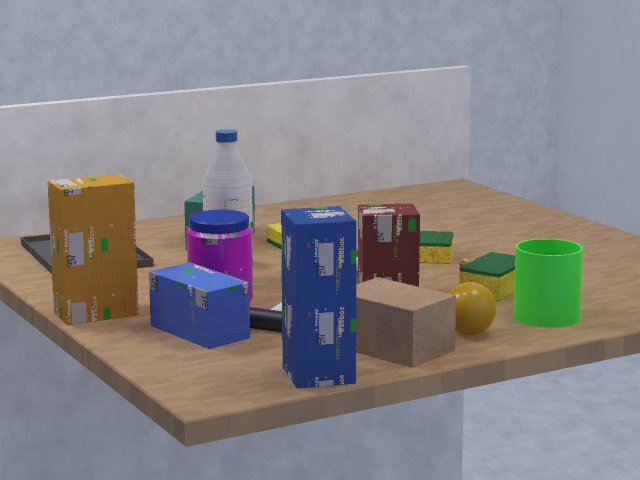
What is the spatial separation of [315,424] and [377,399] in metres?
1.040

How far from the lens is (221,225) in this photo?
2043 mm

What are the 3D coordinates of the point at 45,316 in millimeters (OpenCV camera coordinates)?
(-363, 101, 2051)

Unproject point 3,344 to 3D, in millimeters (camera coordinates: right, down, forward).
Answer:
(-508, 168, 2489)

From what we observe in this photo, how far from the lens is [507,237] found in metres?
2.445

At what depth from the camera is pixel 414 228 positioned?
208.2 centimetres

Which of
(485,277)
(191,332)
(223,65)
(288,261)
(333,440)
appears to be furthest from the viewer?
(223,65)

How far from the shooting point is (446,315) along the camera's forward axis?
74.05 inches

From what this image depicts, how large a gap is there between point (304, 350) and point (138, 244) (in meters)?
0.703

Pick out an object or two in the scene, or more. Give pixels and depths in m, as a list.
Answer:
- sponge (491, 273): 2.104 m

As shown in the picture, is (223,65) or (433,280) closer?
(433,280)

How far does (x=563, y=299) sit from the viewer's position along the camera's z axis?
199.0 centimetres

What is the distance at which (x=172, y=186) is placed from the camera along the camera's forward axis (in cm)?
257.6

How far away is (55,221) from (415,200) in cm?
85.9

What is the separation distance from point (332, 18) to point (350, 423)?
3.195 m

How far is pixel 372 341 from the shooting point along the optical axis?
1.879 metres

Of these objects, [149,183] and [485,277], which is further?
[149,183]

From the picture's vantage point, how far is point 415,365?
1849 mm
